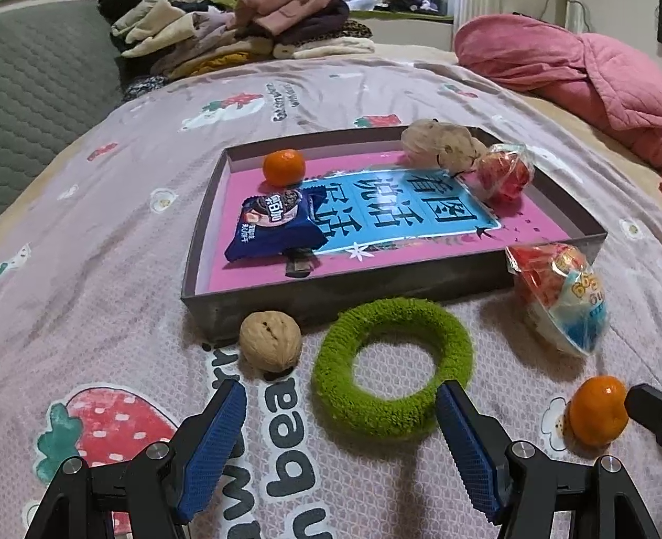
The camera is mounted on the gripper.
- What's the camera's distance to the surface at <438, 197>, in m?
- ~0.269 m
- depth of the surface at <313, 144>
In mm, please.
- ~332 mm
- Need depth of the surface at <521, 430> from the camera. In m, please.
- ~0.122 m
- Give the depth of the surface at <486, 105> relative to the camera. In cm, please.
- ~49.5 cm
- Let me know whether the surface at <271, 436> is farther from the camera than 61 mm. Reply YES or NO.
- YES
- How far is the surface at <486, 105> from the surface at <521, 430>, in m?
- ~0.569 m
